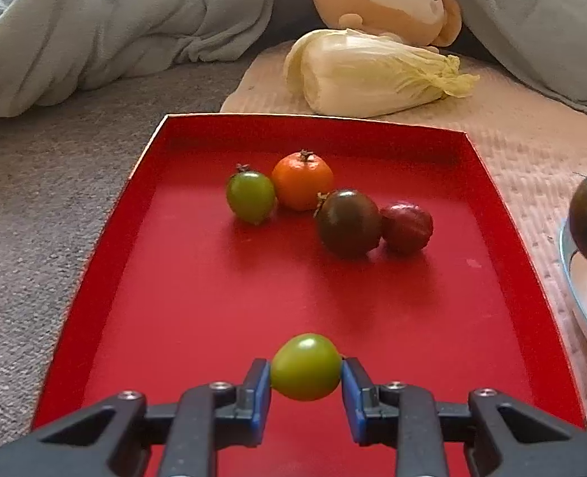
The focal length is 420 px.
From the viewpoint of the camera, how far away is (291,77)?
0.374 meters

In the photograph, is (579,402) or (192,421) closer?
(192,421)

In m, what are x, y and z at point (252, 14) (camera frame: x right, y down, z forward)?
(-0.052, -0.283, 0.469)

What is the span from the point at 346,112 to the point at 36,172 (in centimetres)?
29.4

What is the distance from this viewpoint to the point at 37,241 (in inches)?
10.51

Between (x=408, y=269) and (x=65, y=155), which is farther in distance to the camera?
(x=65, y=155)

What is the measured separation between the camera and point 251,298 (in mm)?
226

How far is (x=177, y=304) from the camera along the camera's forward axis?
0.726 ft

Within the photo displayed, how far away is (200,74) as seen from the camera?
0.465 m

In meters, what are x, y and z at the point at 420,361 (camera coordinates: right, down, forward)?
(0.065, 0.062, 0.200)

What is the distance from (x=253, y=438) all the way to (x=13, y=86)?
44.3cm

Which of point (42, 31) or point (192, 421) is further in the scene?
point (42, 31)

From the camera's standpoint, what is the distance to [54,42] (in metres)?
0.357

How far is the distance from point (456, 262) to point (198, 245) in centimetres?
16.2

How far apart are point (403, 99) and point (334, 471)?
0.324 metres

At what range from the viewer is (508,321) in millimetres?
217

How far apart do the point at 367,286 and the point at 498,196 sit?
0.356 feet

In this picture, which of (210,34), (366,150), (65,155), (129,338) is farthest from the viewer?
(210,34)

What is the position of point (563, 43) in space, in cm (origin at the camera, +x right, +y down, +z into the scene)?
(35.1, -26.5, 41.9)

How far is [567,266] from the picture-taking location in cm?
22.5

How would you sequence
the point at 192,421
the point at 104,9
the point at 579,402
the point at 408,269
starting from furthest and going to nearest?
1. the point at 104,9
2. the point at 408,269
3. the point at 579,402
4. the point at 192,421

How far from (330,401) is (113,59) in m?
0.460

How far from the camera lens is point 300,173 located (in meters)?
0.261
